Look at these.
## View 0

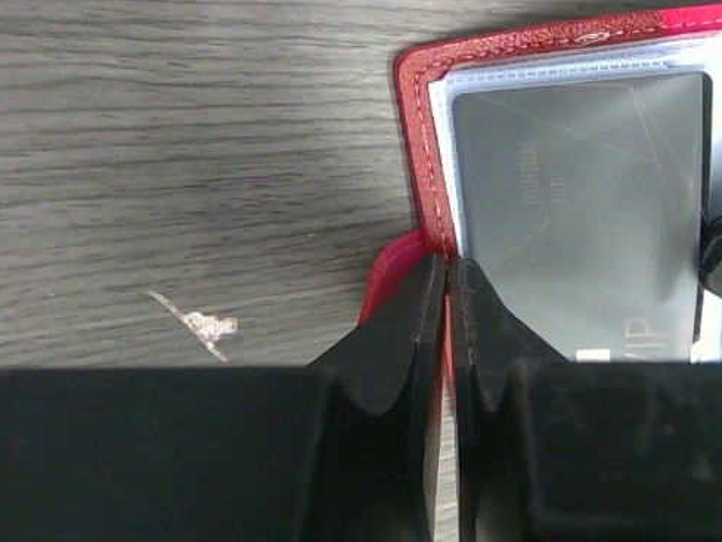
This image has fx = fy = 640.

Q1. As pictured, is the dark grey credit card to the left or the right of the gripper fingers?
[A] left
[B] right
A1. [B] right

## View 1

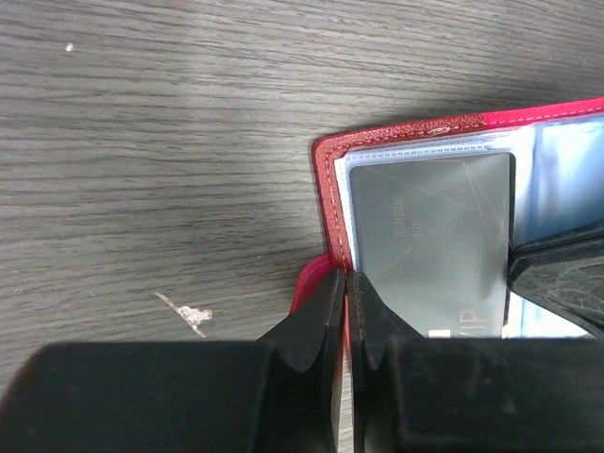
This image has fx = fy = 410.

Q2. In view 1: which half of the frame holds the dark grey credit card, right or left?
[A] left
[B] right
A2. [B] right

